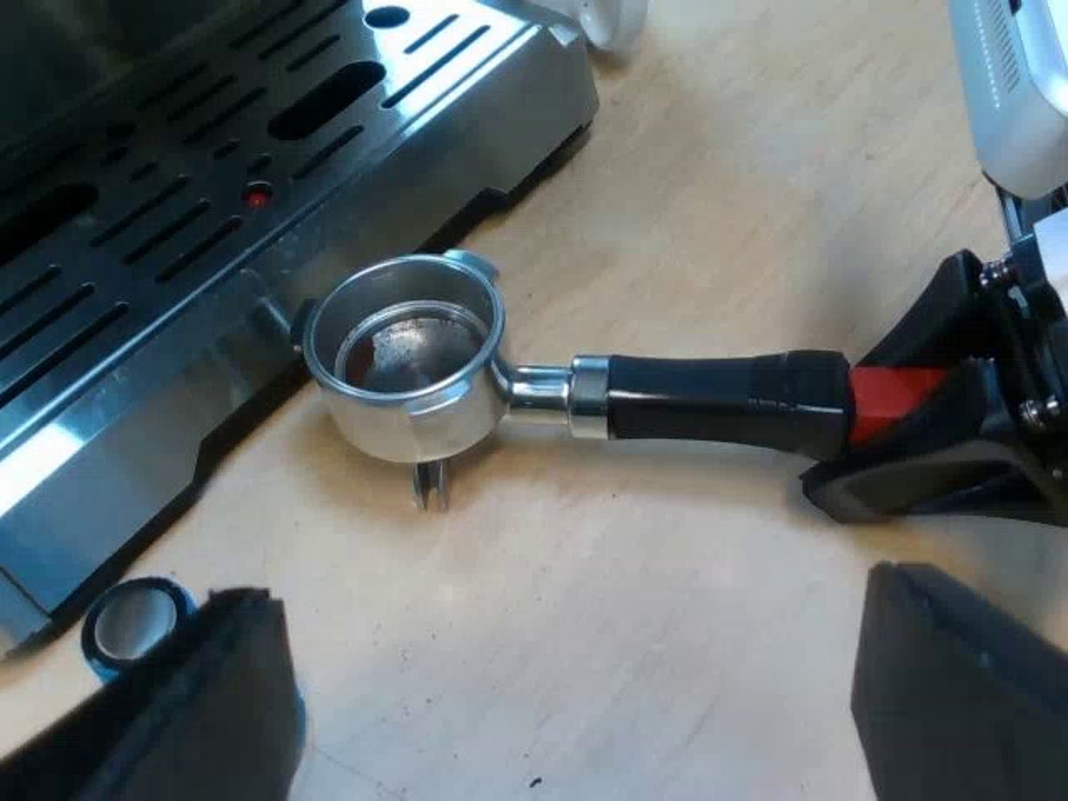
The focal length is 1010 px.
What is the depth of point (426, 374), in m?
0.311
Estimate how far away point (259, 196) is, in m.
0.350
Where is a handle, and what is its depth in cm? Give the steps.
Position in the image: (785, 401)
Opposite edges: (608, 405), (853, 405)
Size in the image = 853 - 608 = 245 px
Real size: about 7.1 cm
Distance = focal length * real size / size in the image = 1010 * 7.1 / 245 = 29.3 cm
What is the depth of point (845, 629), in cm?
30.3
